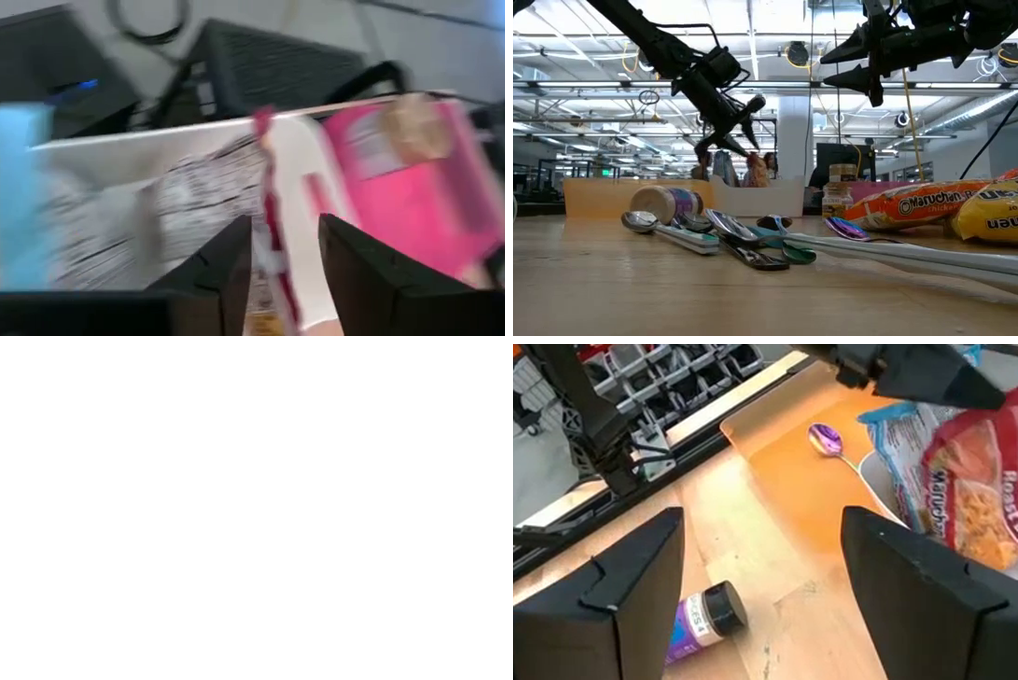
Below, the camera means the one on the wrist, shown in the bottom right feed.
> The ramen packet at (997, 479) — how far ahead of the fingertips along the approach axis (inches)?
The remaining forward travel before the fingers are even with the ramen packet at (997, 479) is 6.3 in.
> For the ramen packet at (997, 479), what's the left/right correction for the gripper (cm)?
In the left-right direction, the ramen packet at (997, 479) is displaced from the claw by 17.1 cm right.
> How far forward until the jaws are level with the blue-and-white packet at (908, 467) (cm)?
Moving straight along its axis, the tool tip reaches the level of the blue-and-white packet at (908, 467) after 21.1 cm.
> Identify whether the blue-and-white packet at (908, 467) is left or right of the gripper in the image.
The blue-and-white packet at (908, 467) lies to the gripper's right.
